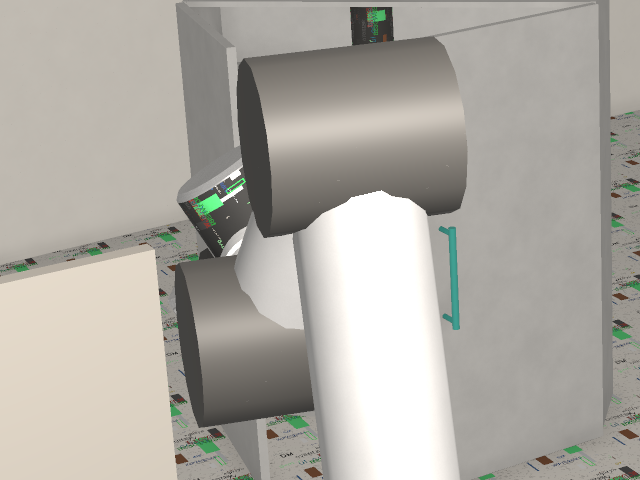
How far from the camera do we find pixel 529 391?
2.906m

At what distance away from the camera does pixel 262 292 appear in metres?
1.017

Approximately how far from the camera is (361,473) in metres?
0.971

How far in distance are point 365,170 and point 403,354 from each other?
0.316ft

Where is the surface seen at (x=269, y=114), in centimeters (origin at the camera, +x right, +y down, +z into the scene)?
(-2.5, -6.3, 94.5)

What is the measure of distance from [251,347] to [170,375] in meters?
2.340

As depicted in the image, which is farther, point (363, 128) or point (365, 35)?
point (365, 35)

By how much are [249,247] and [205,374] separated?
0.237ft

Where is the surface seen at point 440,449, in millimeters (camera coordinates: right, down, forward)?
(62, 108, 978)

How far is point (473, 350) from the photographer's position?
9.282 feet

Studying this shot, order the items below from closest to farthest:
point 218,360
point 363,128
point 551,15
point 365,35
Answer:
point 363,128 < point 218,360 < point 551,15 < point 365,35

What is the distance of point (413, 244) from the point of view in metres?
0.973

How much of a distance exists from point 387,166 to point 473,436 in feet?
6.425

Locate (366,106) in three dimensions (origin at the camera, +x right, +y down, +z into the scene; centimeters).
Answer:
(2.3, -6.7, 95.3)

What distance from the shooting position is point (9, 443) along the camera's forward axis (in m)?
1.848

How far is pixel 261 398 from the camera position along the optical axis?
3.384ft

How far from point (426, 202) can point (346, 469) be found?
0.144 m

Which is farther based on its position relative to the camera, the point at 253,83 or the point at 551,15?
the point at 551,15

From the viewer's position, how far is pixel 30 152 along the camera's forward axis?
3.886m

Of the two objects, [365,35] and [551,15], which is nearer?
[551,15]

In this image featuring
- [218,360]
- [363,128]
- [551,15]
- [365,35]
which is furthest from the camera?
[365,35]

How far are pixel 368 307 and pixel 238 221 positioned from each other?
35.5 cm

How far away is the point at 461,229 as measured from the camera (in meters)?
2.756
